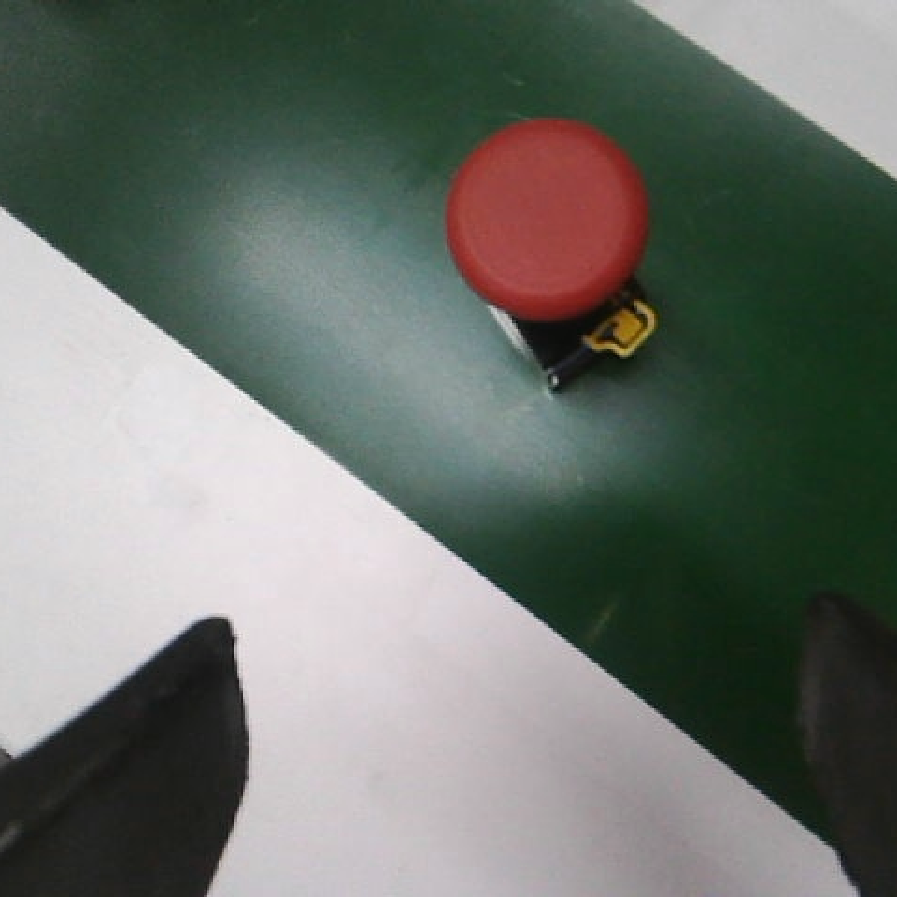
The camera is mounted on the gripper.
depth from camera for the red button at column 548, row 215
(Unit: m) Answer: around 0.156 metres
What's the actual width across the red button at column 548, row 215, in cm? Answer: around 3.4 centimetres
